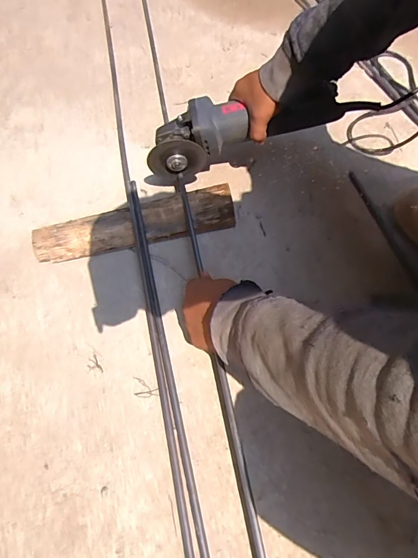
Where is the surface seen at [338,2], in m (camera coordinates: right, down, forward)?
(0.135, -0.288, 0.397)

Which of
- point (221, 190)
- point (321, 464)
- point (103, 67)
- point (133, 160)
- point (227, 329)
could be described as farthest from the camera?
point (103, 67)

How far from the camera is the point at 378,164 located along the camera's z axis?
0.636 metres

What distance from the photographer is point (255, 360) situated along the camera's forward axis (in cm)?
30.4

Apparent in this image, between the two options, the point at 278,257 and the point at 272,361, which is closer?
the point at 272,361

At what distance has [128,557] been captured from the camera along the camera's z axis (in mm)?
381

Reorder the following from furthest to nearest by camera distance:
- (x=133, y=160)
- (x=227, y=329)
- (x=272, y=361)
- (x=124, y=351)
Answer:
(x=133, y=160)
(x=124, y=351)
(x=227, y=329)
(x=272, y=361)

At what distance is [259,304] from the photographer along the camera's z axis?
0.320 metres

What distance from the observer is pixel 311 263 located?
566mm

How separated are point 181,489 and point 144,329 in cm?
19.1

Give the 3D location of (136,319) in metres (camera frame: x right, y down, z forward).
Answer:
(-0.096, 0.053, 0.504)

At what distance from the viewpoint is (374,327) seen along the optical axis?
218mm

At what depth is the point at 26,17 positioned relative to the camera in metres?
0.835

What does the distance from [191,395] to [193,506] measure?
0.116 m

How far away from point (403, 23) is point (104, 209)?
1.455 ft

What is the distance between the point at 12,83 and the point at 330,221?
0.641 metres

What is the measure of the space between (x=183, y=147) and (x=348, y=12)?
24.2cm

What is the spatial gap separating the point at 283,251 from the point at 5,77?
24.97 inches

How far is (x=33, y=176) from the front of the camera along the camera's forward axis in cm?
62.8

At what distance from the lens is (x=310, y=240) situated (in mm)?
578

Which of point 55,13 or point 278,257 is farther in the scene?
point 55,13

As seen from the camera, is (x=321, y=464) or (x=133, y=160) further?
(x=133, y=160)

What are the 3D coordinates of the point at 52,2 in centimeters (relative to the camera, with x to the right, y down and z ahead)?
(-35.4, -62.2, 86.0)
